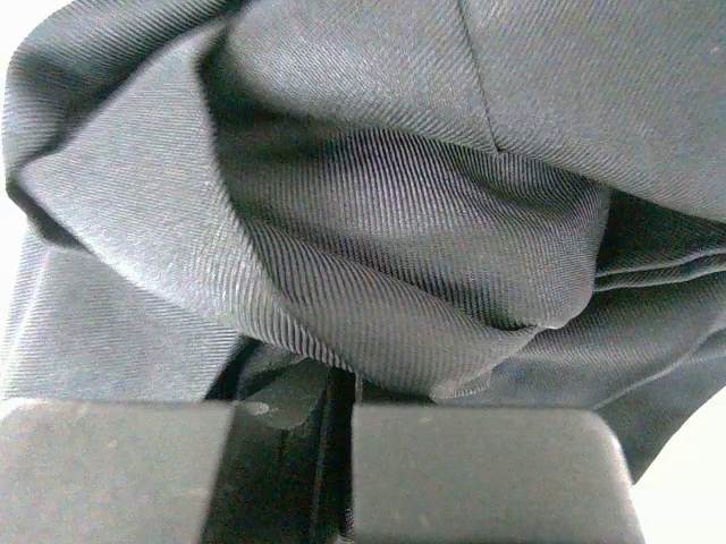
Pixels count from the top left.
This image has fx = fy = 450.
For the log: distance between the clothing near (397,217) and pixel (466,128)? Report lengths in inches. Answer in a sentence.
It's about 0.8 inches.
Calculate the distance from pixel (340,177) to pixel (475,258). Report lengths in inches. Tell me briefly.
Straight line: 1.3 inches.
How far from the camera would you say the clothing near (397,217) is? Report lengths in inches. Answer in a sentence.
The depth is 3.5 inches.
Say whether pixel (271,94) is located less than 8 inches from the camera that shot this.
yes
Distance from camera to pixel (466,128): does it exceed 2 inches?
yes
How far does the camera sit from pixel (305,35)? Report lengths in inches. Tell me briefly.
Looks like 3.3 inches.
